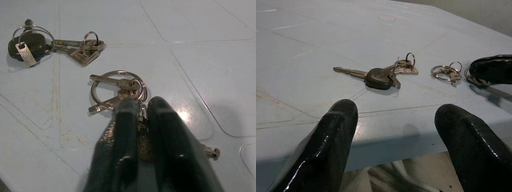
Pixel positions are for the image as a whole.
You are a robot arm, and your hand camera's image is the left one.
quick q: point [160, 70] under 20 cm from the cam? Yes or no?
Yes.
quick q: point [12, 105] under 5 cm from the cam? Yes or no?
No.
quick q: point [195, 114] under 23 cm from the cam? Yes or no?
Yes.
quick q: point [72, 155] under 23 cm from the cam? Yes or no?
Yes.
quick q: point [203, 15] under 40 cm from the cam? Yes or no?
Yes.
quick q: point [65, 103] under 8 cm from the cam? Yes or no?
No.
